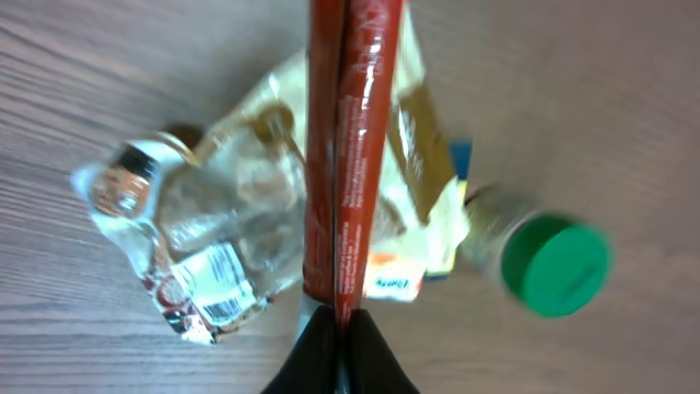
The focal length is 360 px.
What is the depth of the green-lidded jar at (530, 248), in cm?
24.3
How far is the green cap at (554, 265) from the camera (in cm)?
23.0
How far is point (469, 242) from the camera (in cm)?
27.3
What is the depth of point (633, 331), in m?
0.395
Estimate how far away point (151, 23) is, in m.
0.203
